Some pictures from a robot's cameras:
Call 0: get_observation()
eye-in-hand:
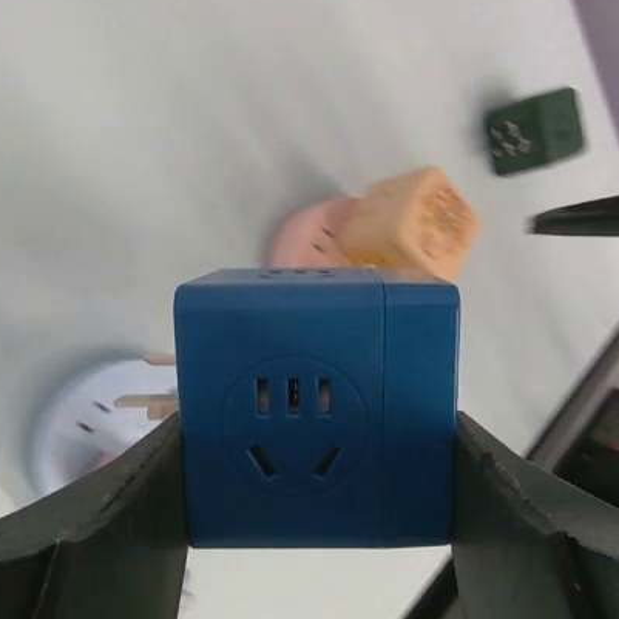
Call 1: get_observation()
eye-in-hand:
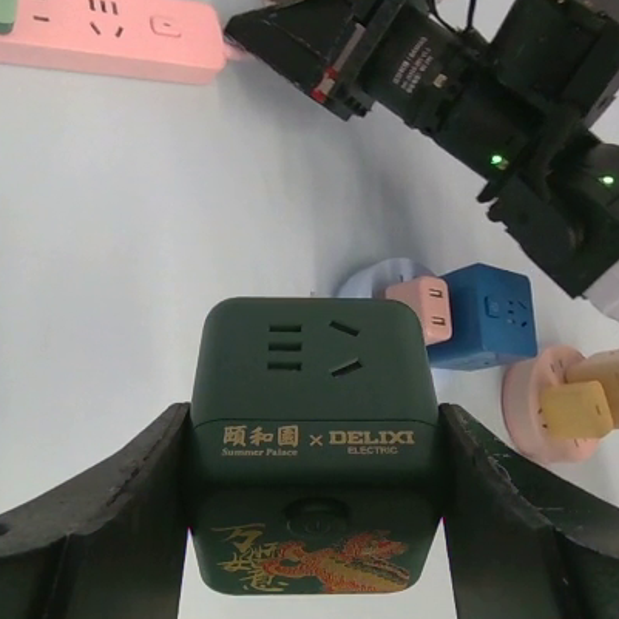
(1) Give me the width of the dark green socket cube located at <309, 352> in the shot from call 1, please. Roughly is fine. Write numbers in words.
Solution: Five centimetres
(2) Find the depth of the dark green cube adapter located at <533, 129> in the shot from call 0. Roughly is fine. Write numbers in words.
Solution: Forty-eight centimetres
